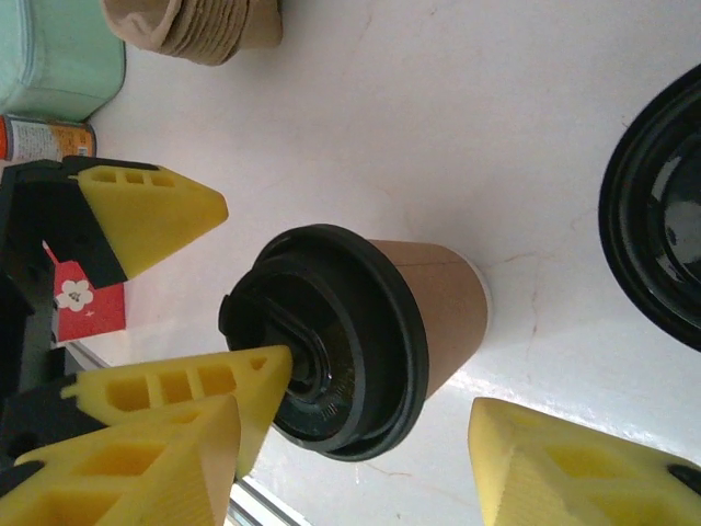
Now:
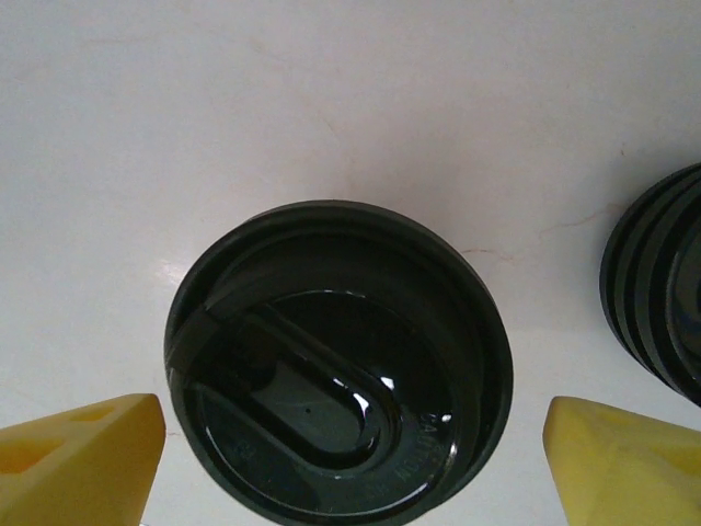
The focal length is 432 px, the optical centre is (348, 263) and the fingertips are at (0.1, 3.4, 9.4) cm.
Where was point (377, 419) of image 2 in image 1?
[317, 366]
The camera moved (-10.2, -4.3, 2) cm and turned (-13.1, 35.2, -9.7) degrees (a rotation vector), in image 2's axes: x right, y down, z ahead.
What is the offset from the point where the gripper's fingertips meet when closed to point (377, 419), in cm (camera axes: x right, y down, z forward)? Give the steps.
Same point in image 1: (317, 366)
Lens distortion: small
Without the rotation = (317, 366) rotated by (13.1, -35.2, 9.7) degrees = (-14, 242)
Disparity in x = -14 - 377 = -391 px
Pixels from centre = -14 - 348 = -362 px
Depth = (focal length × move right - pixels from centre × move ahead) / disparity = (432 × (-10.2) - (-362) × 2) / (-391) = (-4406.4 - (-724)) / (-391) = -3682.4 / (-391) = 9.4 cm
Right of the camera = (x - centre x) × depth / focal length = (377 - 348) × 9.4 / 432 = 0.6 cm
Down from the camera = (y - centre y) × depth / focal length = (419 - 263) × 9.4 / 432 = 3.4 cm
From the fingertips = (right, down, depth) - fingertips = (0.6, 3.4, 9.4) - (0.1, 3.4, 9.4) = (0.5, 0.0, 0.0) cm
Is that point where the fingertips would close? yes
